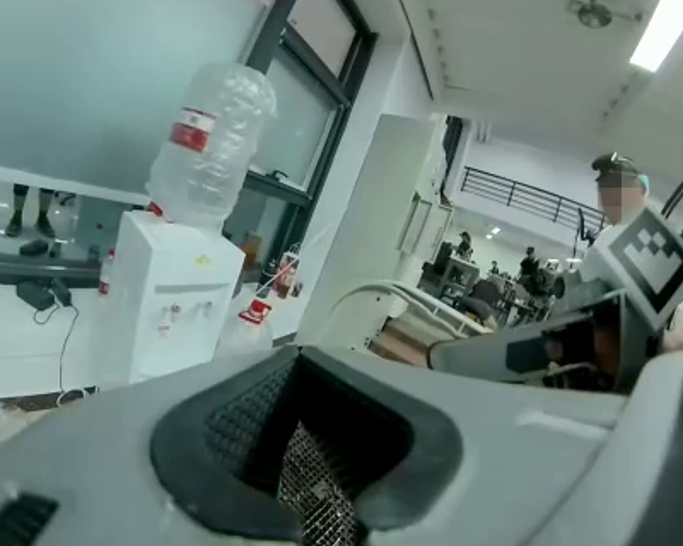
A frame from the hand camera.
**Question:** If I'm looking through this camera, how far away is the point at (238, 33)?
**Answer:** 0.85 metres.

**Question:** If I'm looking through this camera, how far away is the point at (280, 52)?
**Answer:** 1.09 metres.

**Question:** If I'm looking through this camera, how far away is the point at (415, 67)?
**Answer:** 1.90 metres.

**Question:** If I'm looking through this camera, how far away is the point at (347, 69)?
**Answer:** 1.69 metres.

**Question:** If I'm looking through this camera, how far away is the point at (94, 222)?
**Answer:** 0.85 metres.

**Question:** If I'm looking through this camera, how far away is the point at (316, 137)?
**Answer:** 1.72 metres.

**Question:** For this image, determine the depth of the point at (376, 67).
**Answer:** 1.66 metres.

